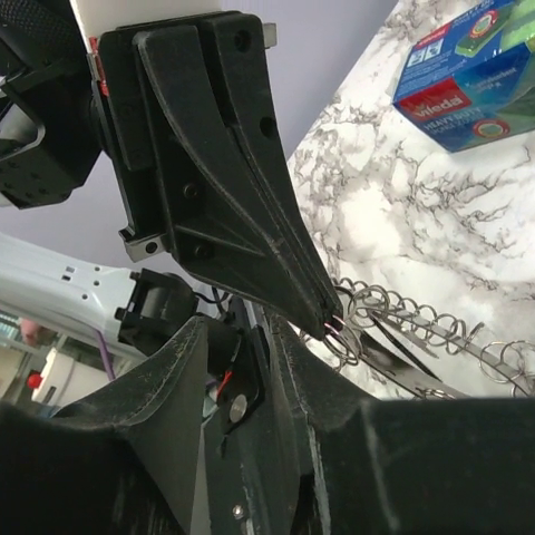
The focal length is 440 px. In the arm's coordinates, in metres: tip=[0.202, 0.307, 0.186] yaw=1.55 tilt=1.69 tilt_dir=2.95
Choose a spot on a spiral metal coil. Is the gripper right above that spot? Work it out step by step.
Spiral metal coil: pixel (517, 365)
Spot straight below the gripper: (524, 474)
Error right in the image ≈ 0.025 m
Error up in the image ≈ 0.052 m
Image right, in the arm's axes = (cos(yaw), sin(yaw)) = (cos(1.55), sin(1.55)) = (0.021, 1.000)
Image up, in the arm's axes = (-sin(yaw), cos(yaw)) = (-1.000, 0.021)
Move = error right × image right + error up × image up = 0.025 × (0.021, 1.000) + 0.052 × (-1.000, 0.021) = (-0.051, 0.026) m
New position = tip + move = (0.202, 0.307) + (-0.051, 0.026) = (0.151, 0.333) m
Distance to move = √((-0.051)² + 0.026²) = 0.057 m
Lined up (within 0.02 m)? 0.057 ≥ 0.02, so no
